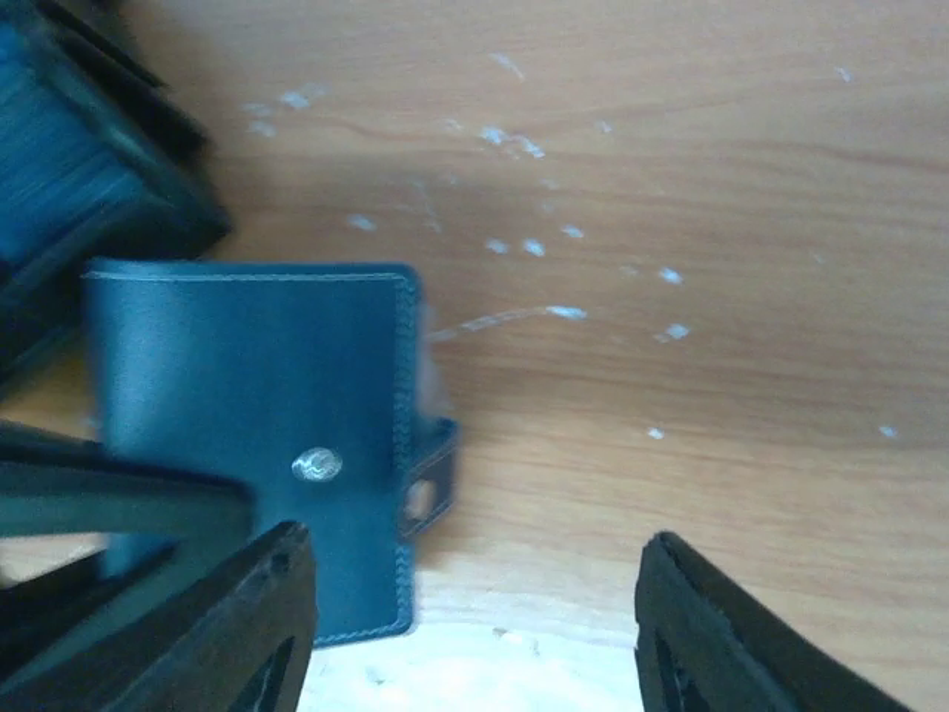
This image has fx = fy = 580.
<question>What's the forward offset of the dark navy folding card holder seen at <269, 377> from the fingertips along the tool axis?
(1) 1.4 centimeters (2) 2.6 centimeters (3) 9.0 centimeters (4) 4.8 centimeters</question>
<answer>4</answer>
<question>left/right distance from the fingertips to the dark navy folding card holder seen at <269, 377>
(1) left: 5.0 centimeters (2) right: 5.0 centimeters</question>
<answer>1</answer>
